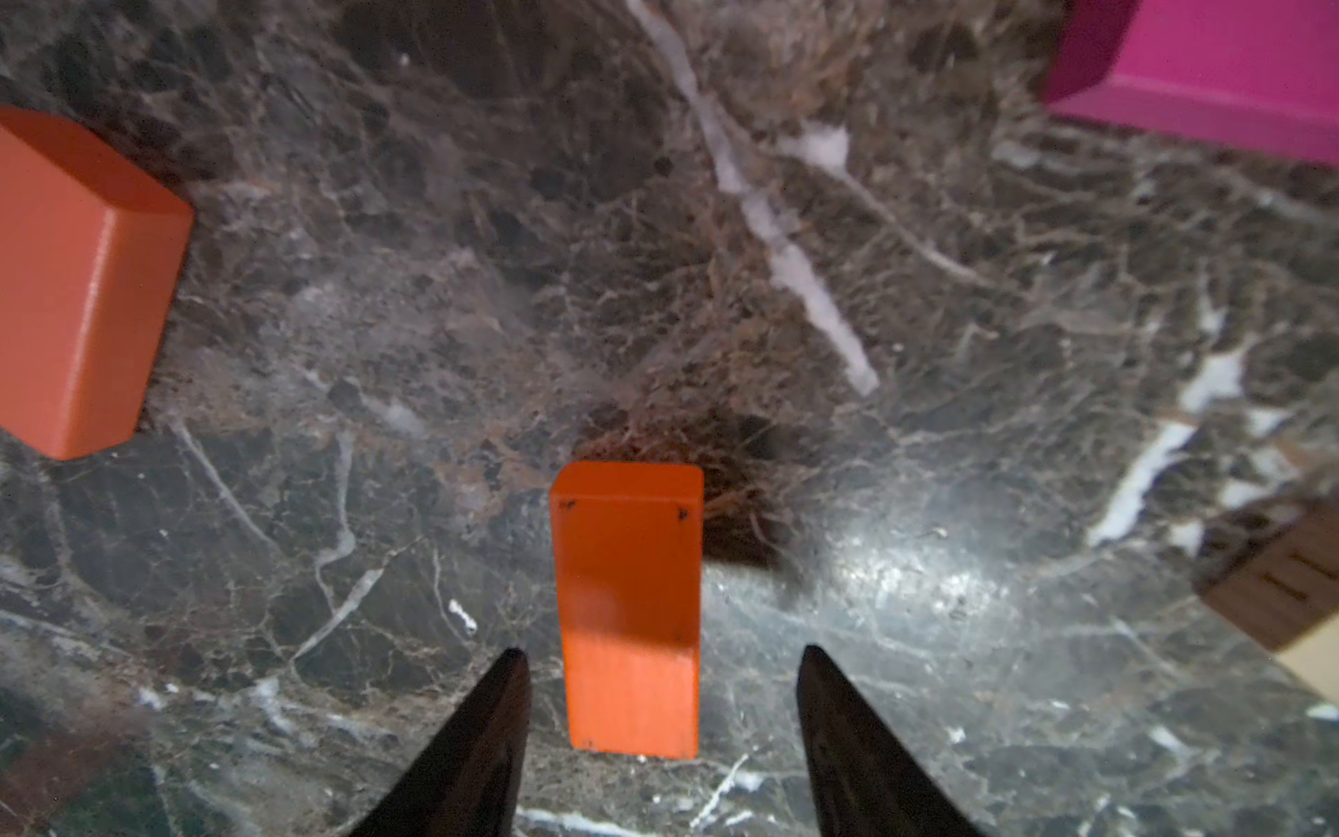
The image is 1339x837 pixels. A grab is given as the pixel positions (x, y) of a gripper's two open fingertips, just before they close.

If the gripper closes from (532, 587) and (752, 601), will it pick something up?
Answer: Yes

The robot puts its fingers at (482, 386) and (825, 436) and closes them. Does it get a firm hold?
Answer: No

